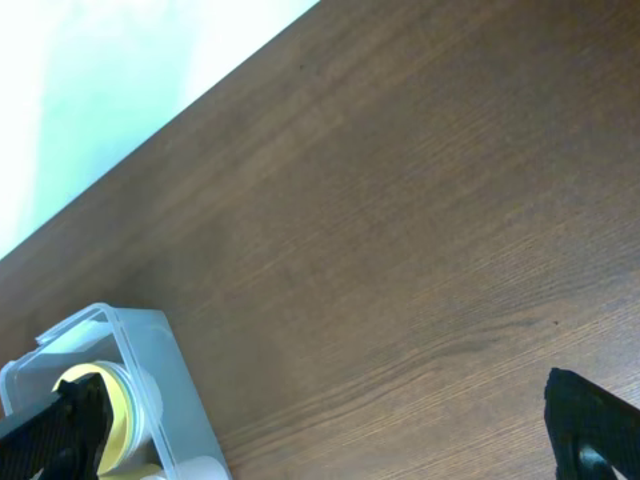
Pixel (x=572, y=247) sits 38.5 cm from the camera.
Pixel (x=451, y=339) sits 41.4 cm from the camera.
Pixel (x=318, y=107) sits 49.2 cm from the camera.
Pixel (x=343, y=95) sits 48.3 cm from the camera.
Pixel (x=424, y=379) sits 41.8 cm from the camera.
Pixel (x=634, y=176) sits 37.4 cm from the camera.
